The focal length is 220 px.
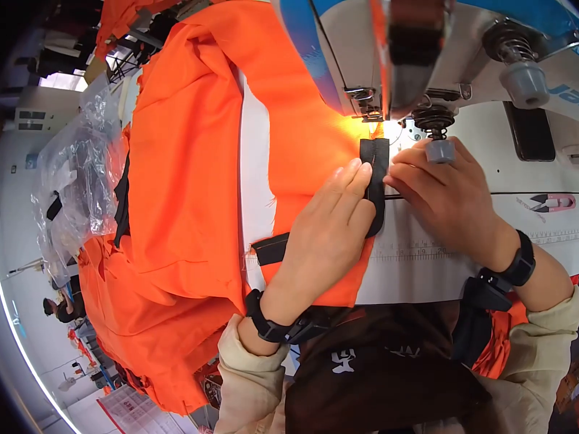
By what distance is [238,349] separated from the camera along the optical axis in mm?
245

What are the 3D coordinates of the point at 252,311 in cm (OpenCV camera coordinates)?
(-4.5, 10.9, 24.0)

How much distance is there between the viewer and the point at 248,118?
11.08 inches

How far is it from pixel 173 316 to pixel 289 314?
0.45m

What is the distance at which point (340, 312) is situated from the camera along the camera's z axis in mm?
375

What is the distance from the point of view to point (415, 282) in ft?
0.71

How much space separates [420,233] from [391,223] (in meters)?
0.04

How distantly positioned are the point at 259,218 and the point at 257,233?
2.0cm

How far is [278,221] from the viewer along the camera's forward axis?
0.906 ft

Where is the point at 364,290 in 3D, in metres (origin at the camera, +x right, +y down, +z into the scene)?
(0.087, 0.086, 0.241)

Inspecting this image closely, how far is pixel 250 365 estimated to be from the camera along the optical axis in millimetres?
242

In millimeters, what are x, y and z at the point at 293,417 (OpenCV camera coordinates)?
(-2, 216, 168)

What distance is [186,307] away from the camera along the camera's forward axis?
0.53 metres

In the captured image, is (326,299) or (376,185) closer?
(376,185)

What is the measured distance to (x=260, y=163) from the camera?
27.7 cm

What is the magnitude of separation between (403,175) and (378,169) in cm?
5.1

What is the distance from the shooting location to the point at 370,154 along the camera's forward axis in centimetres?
21.8

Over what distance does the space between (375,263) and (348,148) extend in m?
0.13

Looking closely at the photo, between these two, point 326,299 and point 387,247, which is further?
point 326,299

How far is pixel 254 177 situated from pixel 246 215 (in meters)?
0.05
